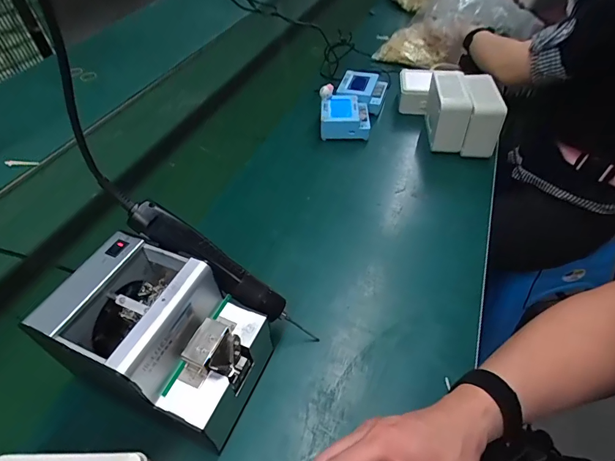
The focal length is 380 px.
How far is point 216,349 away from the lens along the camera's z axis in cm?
36.3

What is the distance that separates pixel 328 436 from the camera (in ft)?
1.306

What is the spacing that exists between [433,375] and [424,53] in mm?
817

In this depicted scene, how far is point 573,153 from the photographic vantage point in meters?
0.757

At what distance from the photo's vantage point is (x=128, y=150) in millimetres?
911

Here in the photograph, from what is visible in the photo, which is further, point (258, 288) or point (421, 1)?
point (421, 1)

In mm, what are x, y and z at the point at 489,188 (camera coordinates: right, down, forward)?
(314, -72, 652)

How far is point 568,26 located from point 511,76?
26.8 centimetres

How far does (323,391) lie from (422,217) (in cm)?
32.1

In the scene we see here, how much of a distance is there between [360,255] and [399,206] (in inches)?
4.82

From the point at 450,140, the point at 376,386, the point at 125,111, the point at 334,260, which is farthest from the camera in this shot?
the point at 125,111

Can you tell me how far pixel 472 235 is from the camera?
0.588 meters

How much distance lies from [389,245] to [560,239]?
0.487 meters

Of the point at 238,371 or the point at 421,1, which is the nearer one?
the point at 238,371

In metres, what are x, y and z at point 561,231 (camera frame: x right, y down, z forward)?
(0.545, 0.002, 0.811)

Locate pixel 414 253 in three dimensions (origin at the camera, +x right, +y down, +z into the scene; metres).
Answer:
(0.162, 0.035, 0.570)

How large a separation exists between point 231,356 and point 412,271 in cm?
29.3

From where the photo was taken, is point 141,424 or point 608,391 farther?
point 141,424

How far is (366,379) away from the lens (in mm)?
441

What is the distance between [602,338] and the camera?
1.128ft

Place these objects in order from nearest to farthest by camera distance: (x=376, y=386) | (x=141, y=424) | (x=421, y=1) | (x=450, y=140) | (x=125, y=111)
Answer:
1. (x=141, y=424)
2. (x=376, y=386)
3. (x=450, y=140)
4. (x=125, y=111)
5. (x=421, y=1)

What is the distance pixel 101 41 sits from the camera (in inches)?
52.34

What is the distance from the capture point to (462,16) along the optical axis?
33.09 inches
